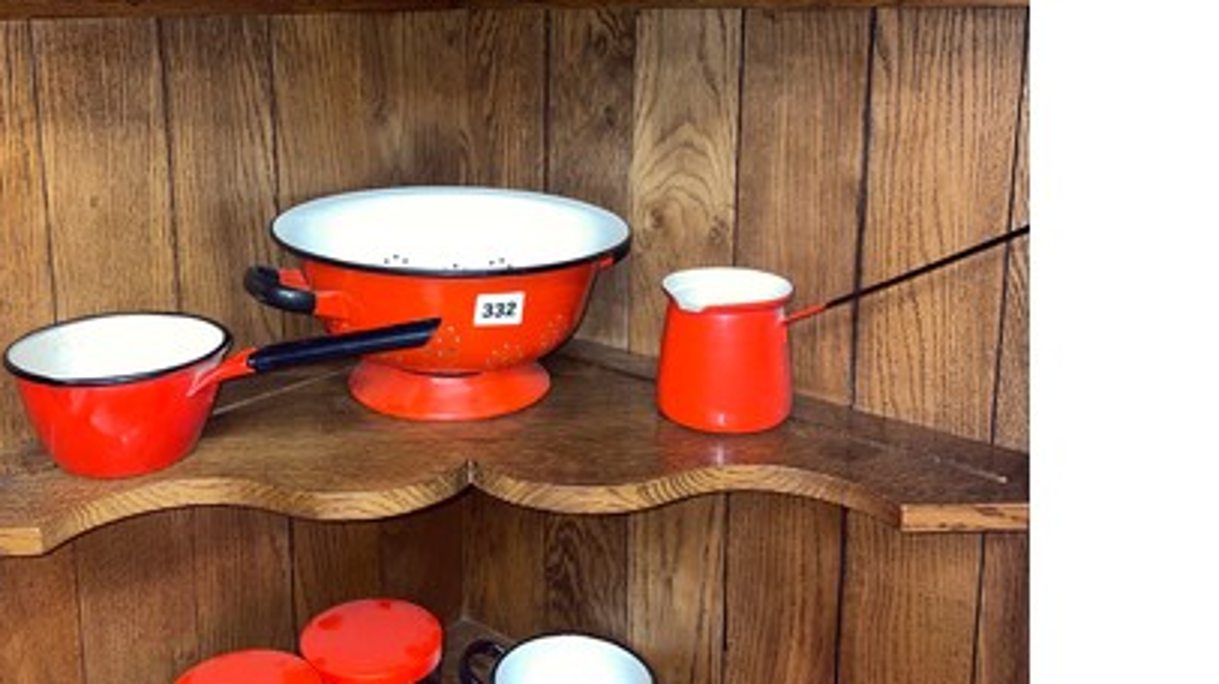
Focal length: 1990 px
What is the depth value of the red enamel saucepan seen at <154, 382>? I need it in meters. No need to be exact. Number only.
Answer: 1.14
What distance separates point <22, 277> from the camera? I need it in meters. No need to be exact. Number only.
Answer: 1.21
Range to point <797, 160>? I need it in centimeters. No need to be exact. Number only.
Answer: 127
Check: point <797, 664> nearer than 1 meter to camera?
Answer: Nope.
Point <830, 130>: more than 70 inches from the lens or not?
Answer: Nope.
